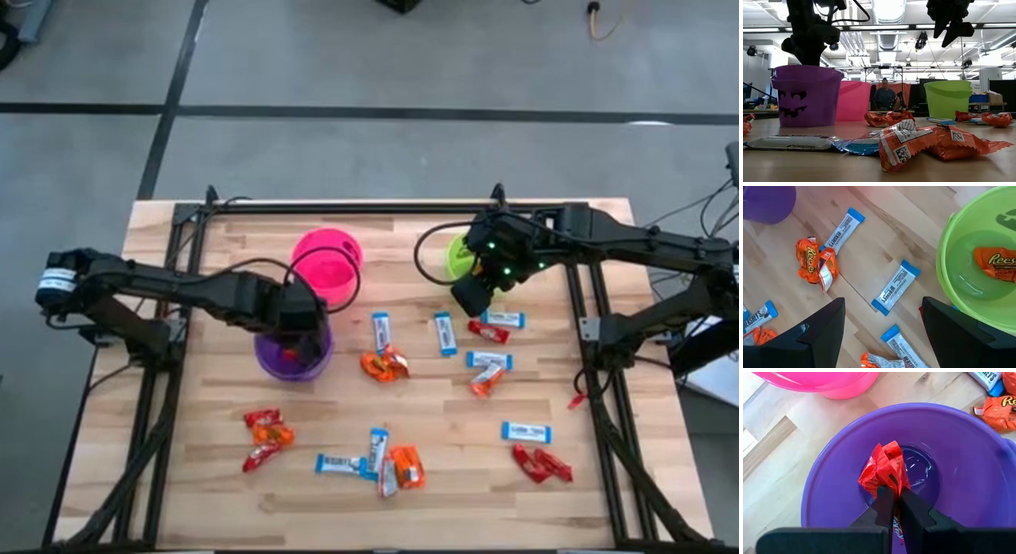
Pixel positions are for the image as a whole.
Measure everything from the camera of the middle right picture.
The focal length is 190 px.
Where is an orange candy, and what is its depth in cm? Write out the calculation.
Pixel: (1007, 264)
Edge pixels: (1008, 281), (1010, 249)
Apparent size = √((1010 − 1008)² + (281 − 249)²) = 32 px
Physical size ≈ 4.5 cm
Distance = focal length × physical size / apparent size = 190 × 4.5 / 32 = 26.7 cm
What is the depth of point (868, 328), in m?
0.33
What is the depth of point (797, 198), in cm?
37.1
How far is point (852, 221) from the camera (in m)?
0.34
